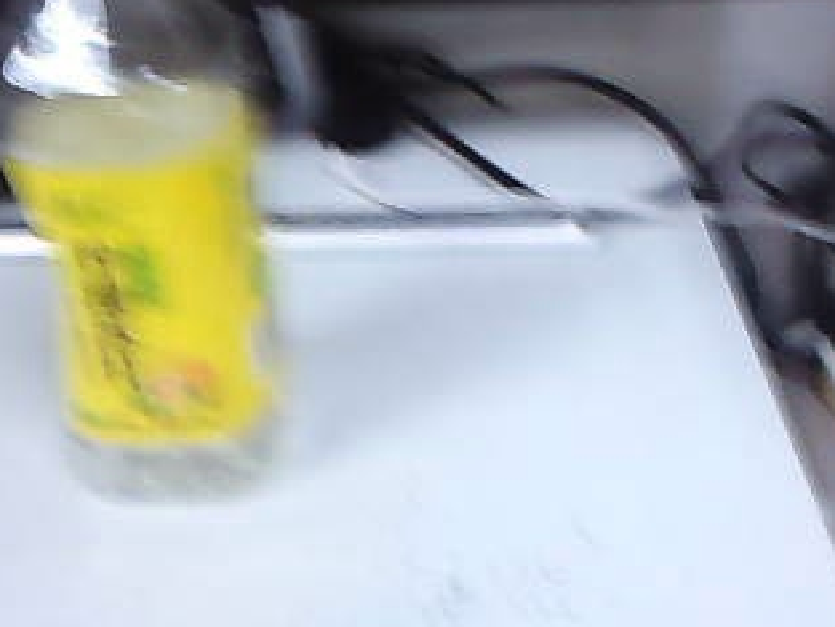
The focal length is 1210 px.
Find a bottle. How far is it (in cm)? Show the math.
Location: (116, 105)
Endpoints: (16, 193), (251, 159)
Span in pixels = sqrt((251 - 16)^2 + (193 - 159)^2) = 237 px
Real span ≈ 5.6 cm
Distance from the camera = focal length * real span / span in pixels = 1210 * 5.6 / 237 = 28.6 cm
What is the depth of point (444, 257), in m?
0.46
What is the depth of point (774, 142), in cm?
59.2
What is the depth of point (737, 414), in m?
0.36
